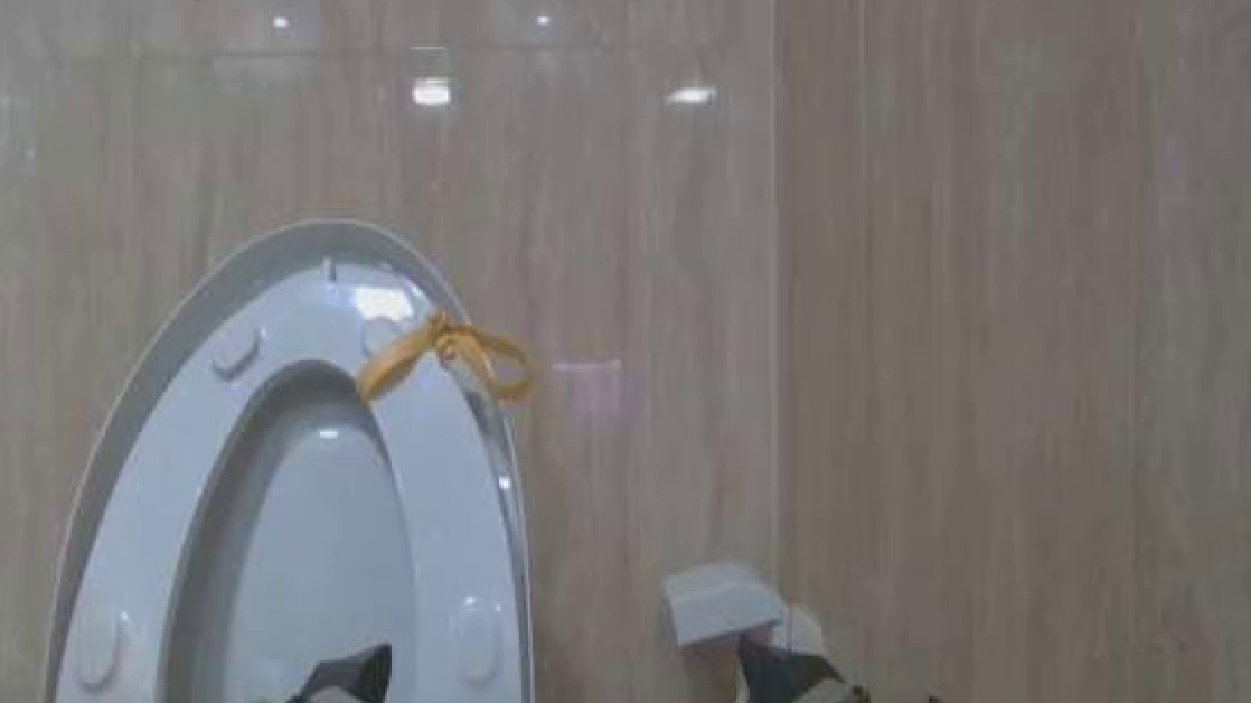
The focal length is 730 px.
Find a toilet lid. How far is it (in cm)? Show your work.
Location: (274, 522)
Endpoints: (59, 585), (525, 569)
Size in pixels = √((525 - 59)² + (585 - 569)²) = 466 px
Actual size ≈ 38.0 cm
Depth = focal length × actual size / size in pixels = 730 × 38.0 / 466 = 59.5 cm
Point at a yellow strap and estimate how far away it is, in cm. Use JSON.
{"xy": [441, 336], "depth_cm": 61.9}
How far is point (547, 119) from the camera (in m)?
0.89
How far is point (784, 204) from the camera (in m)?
0.86
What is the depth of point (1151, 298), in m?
0.33
